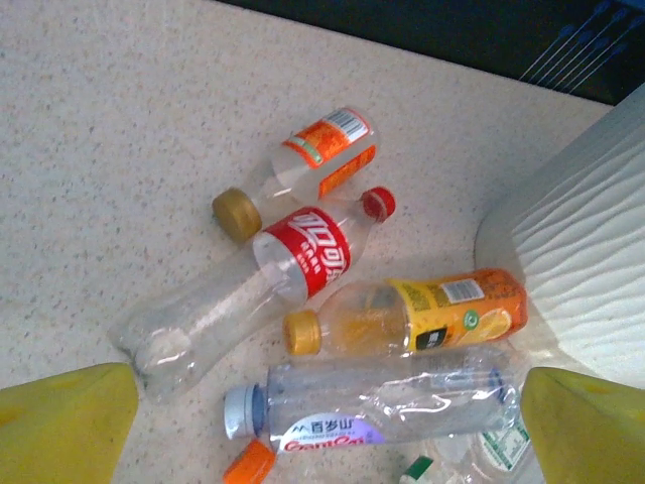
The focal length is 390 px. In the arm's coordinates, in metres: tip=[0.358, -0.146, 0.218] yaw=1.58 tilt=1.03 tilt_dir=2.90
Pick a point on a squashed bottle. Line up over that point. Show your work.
Squashed bottle: pixel (373, 409)
Spot straight below the gripper: (214, 432)
Error right in the image ≈ 0.086 m
Error up in the image ≈ 0.012 m
Image right, in the arm's axes = (cos(yaw), sin(yaw)) = (cos(1.58), sin(1.58)) = (-0.009, 1.000)
Image up, in the arm's axes = (-sin(yaw), cos(yaw)) = (-1.000, -0.009)
Move = error right · image right + error up · image up = 0.086 · (-0.009, 1.000) + 0.012 · (-1.000, -0.009) = (-0.013, 0.086) m
Target = tip + move = (0.358, -0.146) + (-0.013, 0.086) = (0.345, -0.060) m
Distance to move = √((-0.013)² + 0.086²) = 0.087 m
Lined up before the move (within 0.02 m)? 0.087 ≥ 0.02, so no
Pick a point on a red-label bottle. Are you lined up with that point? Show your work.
Red-label bottle: pixel (273, 282)
Spot straight below the gripper: (214, 432)
Error right in the image ≈ 0.021 m
Error up in the image ≈ 0.090 m
Image right, in the arm's axes = (cos(yaw), sin(yaw)) = (cos(1.58), sin(1.58)) = (-0.009, 1.000)
Image up, in the arm's axes = (-sin(yaw), cos(yaw)) = (-1.000, -0.009)
Move = error right · image right + error up · image up = 0.021 · (-0.009, 1.000) + 0.090 · (-1.000, -0.009) = (-0.090, 0.020) m
Target = tip + move = (0.358, -0.146) + (-0.090, 0.020) = (0.268, -0.126) m
Distance to move = √((-0.090)² + 0.020²) = 0.092 m
Lined up (within 0.02 m)? 0.092 ≥ 0.02, so no
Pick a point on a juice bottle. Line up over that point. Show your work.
Juice bottle: pixel (423, 315)
Spot straight below the gripper: (214, 432)
Error right in the image ≈ 0.130 m
Error up in the image ≈ 0.078 m
Image right, in the arm's axes = (cos(yaw), sin(yaw)) = (cos(1.58), sin(1.58)) = (-0.009, 1.000)
Image up, in the arm's axes = (-sin(yaw), cos(yaw)) = (-1.000, -0.009)
Move = error right · image right + error up · image up = 0.130 · (-0.009, 1.000) + 0.078 · (-1.000, -0.009) = (-0.079, 0.129) m
Target = tip + move = (0.358, -0.146) + (-0.079, 0.129) = (0.279, -0.017) m
Distance to move = √((-0.079)² + 0.129²) = 0.151 m
Lined up before the move (within 0.02 m)? 0.151 ≥ 0.02, so no
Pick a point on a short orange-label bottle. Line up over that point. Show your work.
Short orange-label bottle: pixel (323, 160)
Spot straight below the gripper: (214, 432)
Error right in the image ≈ 0.051 m
Error up in the image ≈ 0.198 m
Image right, in the arm's axes = (cos(yaw), sin(yaw)) = (cos(1.58), sin(1.58)) = (-0.009, 1.000)
Image up, in the arm's axes = (-sin(yaw), cos(yaw)) = (-1.000, -0.009)
Move = error right · image right + error up · image up = 0.051 · (-0.009, 1.000) + 0.198 · (-1.000, -0.009) = (-0.198, 0.049) m
Target = tip + move = (0.358, -0.146) + (-0.198, 0.049) = (0.160, -0.097) m
Distance to move = √((-0.198)² + 0.049²) = 0.204 m
Lined up before the move (within 0.02 m)? 0.204 ≥ 0.02, so no
